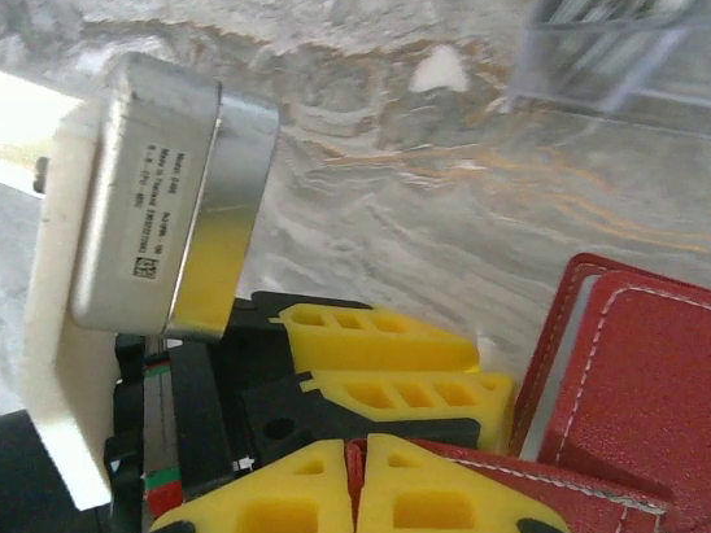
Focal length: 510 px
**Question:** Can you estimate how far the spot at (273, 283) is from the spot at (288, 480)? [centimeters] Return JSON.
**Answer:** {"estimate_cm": 13.9}

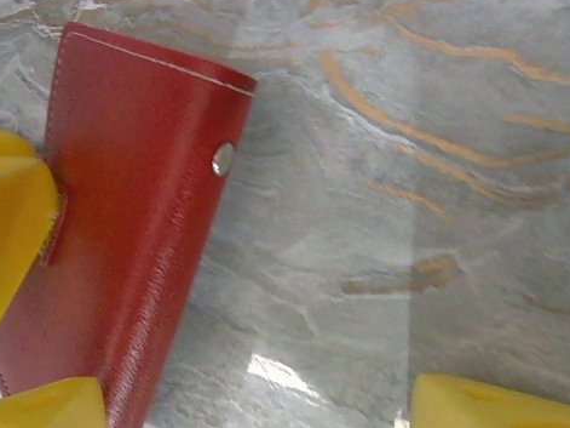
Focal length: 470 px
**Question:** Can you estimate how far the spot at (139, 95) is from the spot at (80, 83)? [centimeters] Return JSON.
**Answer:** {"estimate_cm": 2.6}

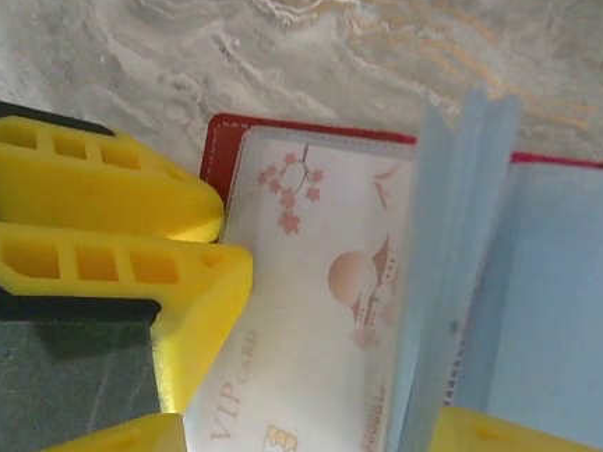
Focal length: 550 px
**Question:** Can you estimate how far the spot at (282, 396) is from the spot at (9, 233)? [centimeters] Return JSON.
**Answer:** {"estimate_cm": 7.2}

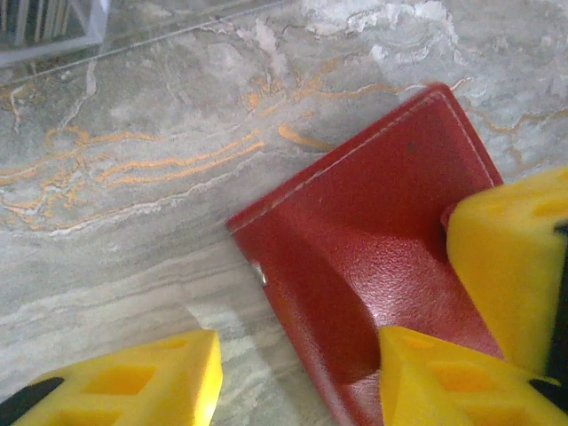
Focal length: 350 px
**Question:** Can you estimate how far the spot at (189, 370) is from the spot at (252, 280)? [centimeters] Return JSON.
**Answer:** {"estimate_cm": 3.1}

